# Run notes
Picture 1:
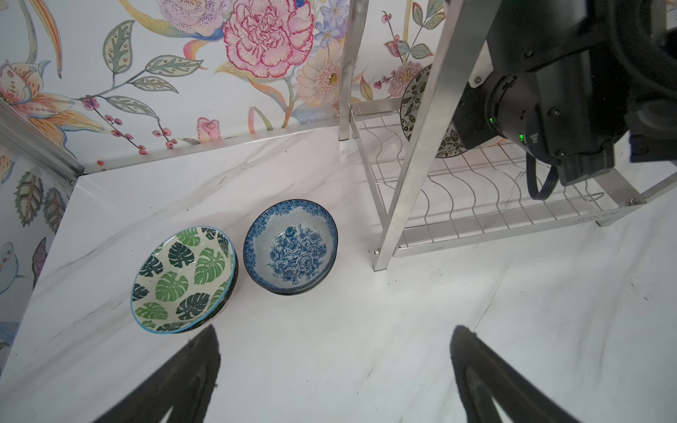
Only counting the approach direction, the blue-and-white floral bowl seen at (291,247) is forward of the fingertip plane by 0.212 metres.
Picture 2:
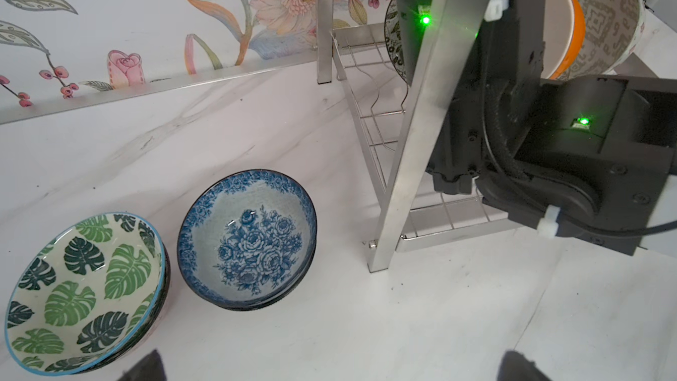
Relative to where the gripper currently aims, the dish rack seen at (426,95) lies 0.043 metres to the right and 0.049 metres up.
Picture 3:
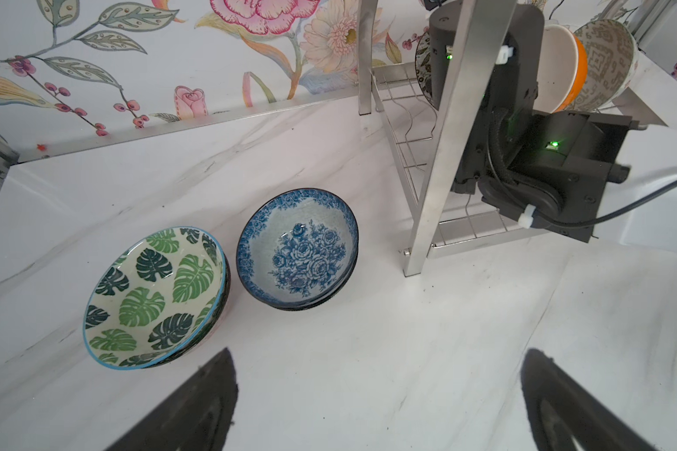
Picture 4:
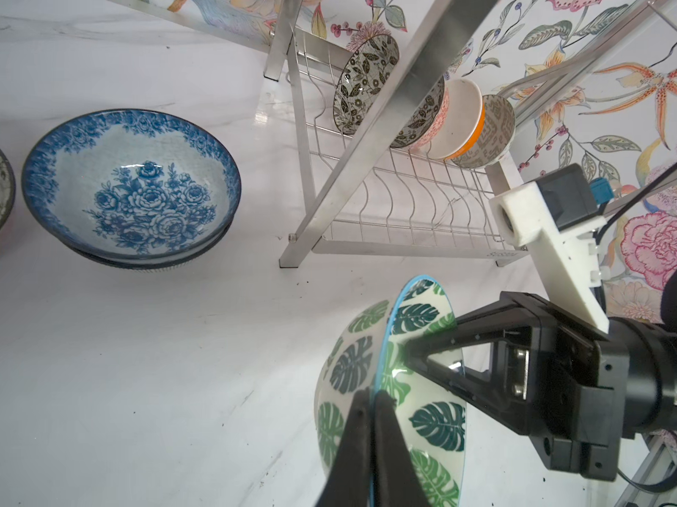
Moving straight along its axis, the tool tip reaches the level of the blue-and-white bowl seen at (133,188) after 0.162 metres.
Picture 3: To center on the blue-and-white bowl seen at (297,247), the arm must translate left.
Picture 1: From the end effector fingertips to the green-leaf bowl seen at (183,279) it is 0.307 metres.
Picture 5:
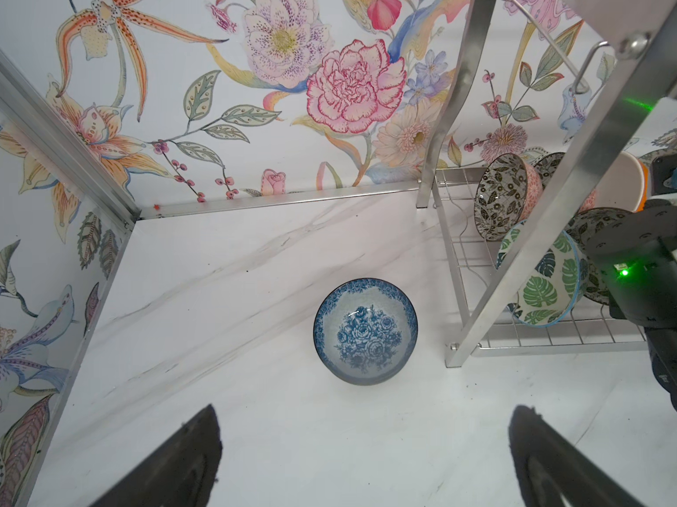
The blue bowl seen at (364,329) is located 0.284 metres from the end effector's fingertips.
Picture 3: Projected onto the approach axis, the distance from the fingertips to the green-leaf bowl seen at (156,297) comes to 0.164 metres.
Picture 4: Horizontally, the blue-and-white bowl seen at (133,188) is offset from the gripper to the left.
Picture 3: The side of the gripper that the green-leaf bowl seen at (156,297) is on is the left.
